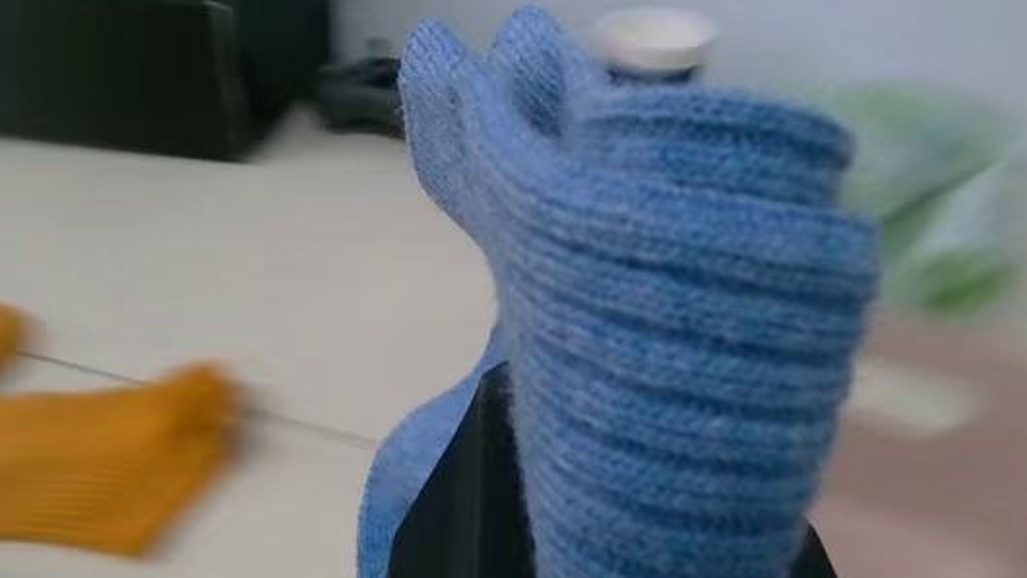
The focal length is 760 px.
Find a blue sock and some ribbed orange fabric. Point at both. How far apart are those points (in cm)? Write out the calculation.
Blue sock: pixel (686, 284), depth ≈ 5.1 cm
Ribbed orange fabric: pixel (92, 470), depth ≈ 30.8 cm
Gap across the image ≈ 19.7 cm
Depth gap = 30.8 - 5.1 = 25.7 cm
Total distance = √(gap across the image² + depth gap²) = √(19.7² + 25.7²) = 32.4 cm
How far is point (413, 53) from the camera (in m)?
0.10
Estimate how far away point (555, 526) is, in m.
0.06
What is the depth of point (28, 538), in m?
0.29
